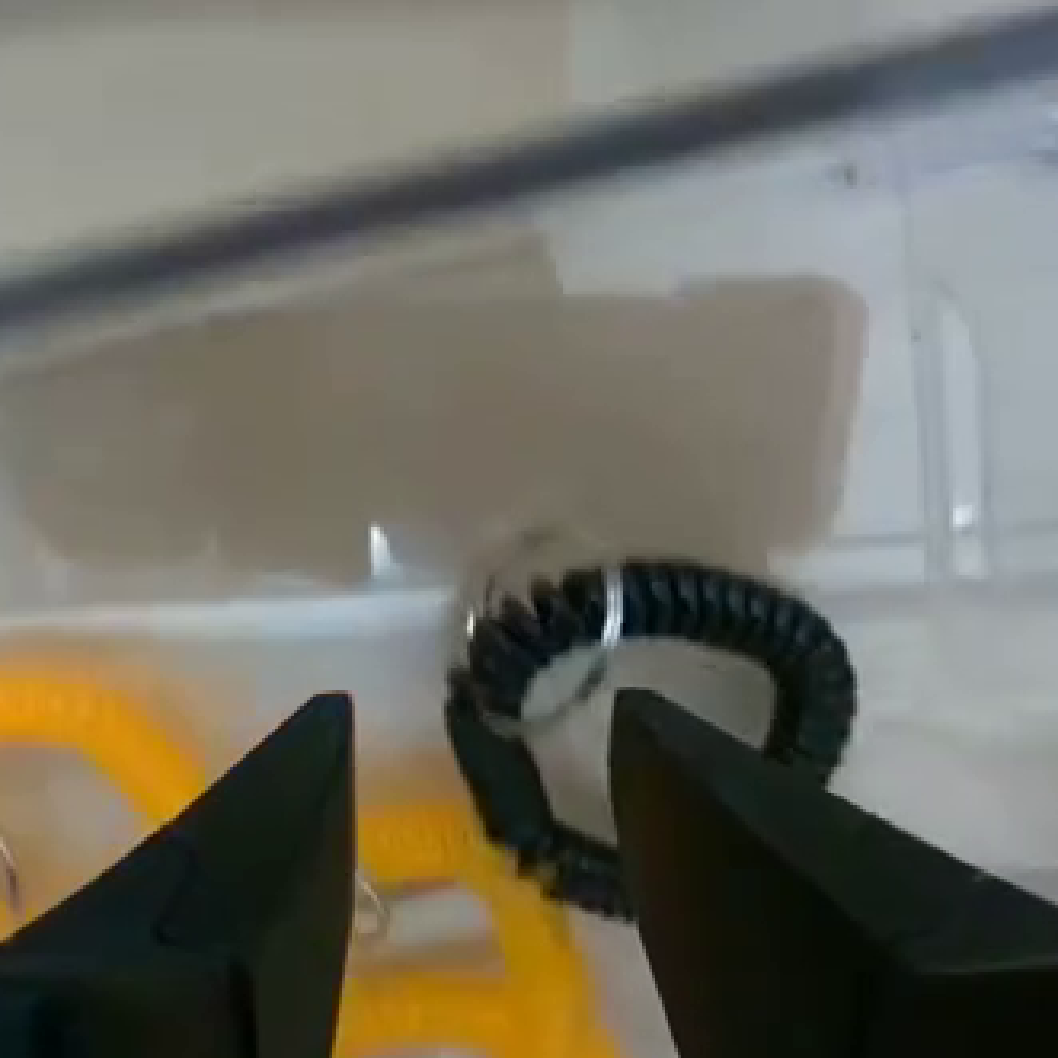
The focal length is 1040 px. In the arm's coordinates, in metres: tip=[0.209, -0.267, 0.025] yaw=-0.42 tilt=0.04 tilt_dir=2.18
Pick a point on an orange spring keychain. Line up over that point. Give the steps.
Orange spring keychain: at (513, 1018)
Spot straight below the gripper: (492, 634)
Gap right in the picture ≈ 0.005 m
Gap up in the picture ≈ -0.065 m
Picture right, in the arm's axes = (cos(yaw), sin(yaw)) = (cos(-0.42), sin(-0.42)) = (0.913, -0.408)
Picture up, in the arm's axes = (-sin(yaw), cos(yaw)) = (0.408, 0.913)
Move = gap right × picture right + gap up × picture up = 0.005 × (0.913, -0.408) + (-0.065) × (0.408, 0.913) = (-0.022, -0.061) m
Target = tip + move = (0.209, -0.267) + (-0.022, -0.061) = (0.187, -0.328) m
Distance to move = √((-0.022)² + (-0.061)²) = 0.065 m
Lined up already (within 0.02 m)? 0.065 ≥ 0.02, so no
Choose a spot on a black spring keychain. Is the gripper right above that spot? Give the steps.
Black spring keychain: at (704, 605)
Spot straight below the gripper: (492, 634)
Gap right in the picture ≈ 0.028 m
Gap up in the picture ≈ 0.005 m
Picture right, in the arm's axes = (cos(yaw), sin(yaw)) = (cos(-0.42), sin(-0.42)) = (0.913, -0.408)
Picture up, in the arm's axes = (-sin(yaw), cos(yaw)) = (0.408, 0.913)
Move = gap right × picture right + gap up × picture up = 0.028 × (0.913, -0.408) + 0.005 × (0.408, 0.913) = (0.028, -0.007) m
Target = tip + move = (0.209, -0.267) + (0.028, -0.007) = (0.237, -0.274) m
Distance to move = √(0.028² + (-0.007)²) = 0.029 m
Lined up (within 0.02 m)? 0.029 ≥ 0.02, so no
